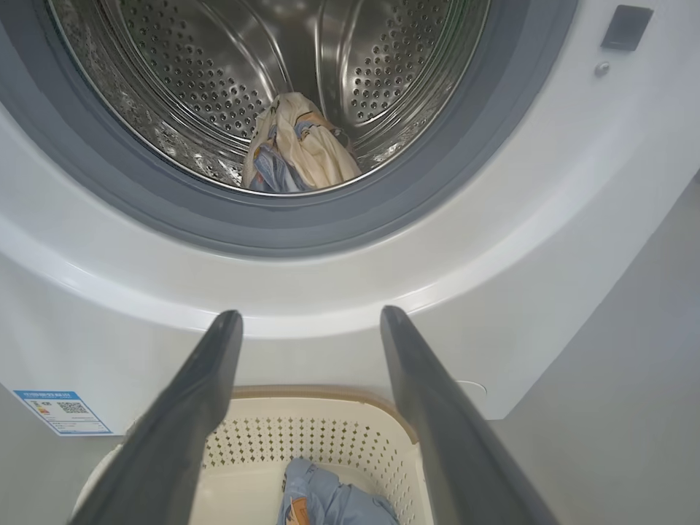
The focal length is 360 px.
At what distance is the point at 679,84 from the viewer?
8.26 inches

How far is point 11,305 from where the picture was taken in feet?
0.818

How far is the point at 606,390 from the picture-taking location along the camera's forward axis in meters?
0.566

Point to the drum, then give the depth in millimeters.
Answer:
(205,74), 493 millimeters

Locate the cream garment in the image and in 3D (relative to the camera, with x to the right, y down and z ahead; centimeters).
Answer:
(299, 146), at (-5.6, -12.8, 38.8)

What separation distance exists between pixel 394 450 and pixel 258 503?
178mm

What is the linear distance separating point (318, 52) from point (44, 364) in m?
0.480

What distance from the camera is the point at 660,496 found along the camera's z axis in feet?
1.491

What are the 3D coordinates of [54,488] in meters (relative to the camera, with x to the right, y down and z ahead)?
(-0.346, 0.268, 0.384)

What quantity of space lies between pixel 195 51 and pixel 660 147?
52.8 cm

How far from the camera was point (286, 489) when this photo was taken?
376mm

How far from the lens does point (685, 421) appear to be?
0.538 metres

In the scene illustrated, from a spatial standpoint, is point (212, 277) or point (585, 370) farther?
point (585, 370)

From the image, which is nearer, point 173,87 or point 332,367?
point 332,367

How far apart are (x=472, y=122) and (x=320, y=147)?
0.641 ft

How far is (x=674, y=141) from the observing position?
23.3cm

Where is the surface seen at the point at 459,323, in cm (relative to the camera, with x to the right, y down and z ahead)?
(9.8, 5.5, 33.3)

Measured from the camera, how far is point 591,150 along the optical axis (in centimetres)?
24.6

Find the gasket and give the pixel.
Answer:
(95,181)

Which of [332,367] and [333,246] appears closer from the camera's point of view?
[333,246]
